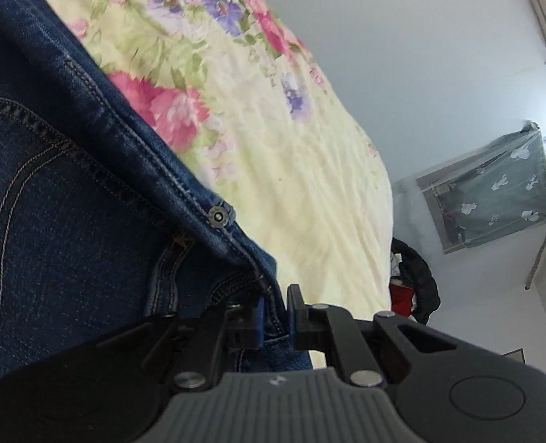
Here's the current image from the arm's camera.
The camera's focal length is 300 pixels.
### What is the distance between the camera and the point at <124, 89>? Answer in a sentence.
The estimated depth of the point at <124, 89> from the camera is 200 mm.

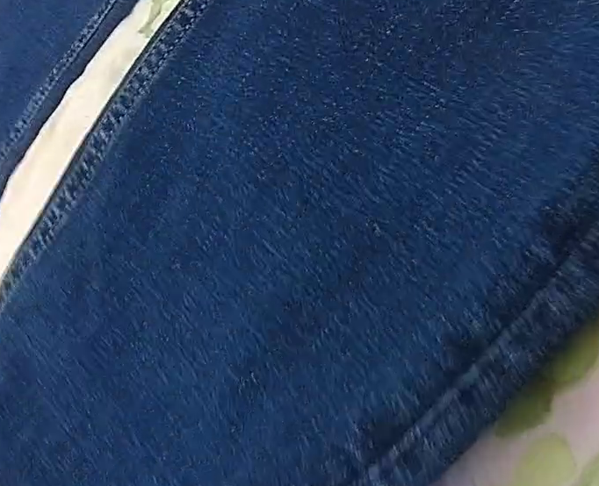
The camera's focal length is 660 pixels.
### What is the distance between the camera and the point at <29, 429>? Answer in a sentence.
The estimated depth of the point at <29, 429> from the camera is 206 mm.

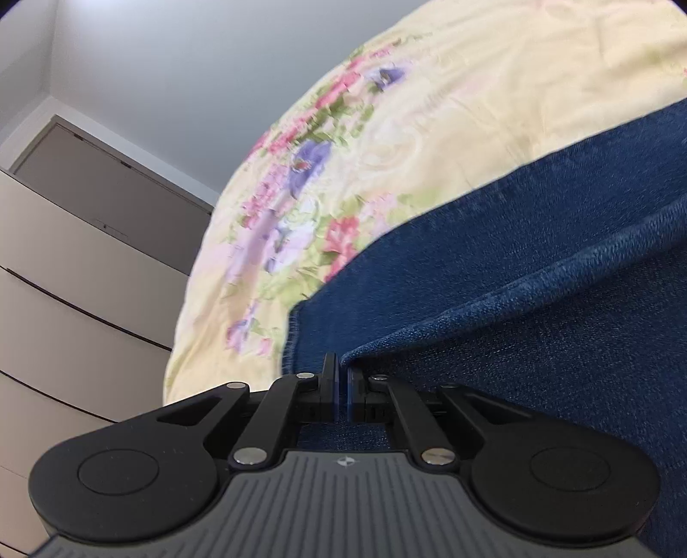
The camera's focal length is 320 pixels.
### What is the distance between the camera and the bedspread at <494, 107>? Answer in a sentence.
The estimated depth of the bedspread at <494, 107> from the camera is 219 mm.

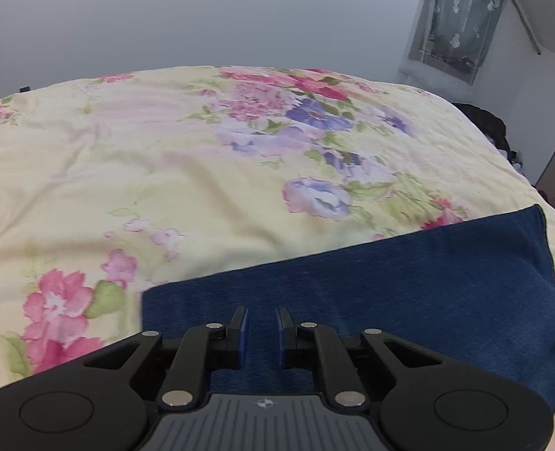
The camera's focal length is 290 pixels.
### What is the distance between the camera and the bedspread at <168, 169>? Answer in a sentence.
The estimated depth of the bedspread at <168, 169> from the camera is 308 mm.

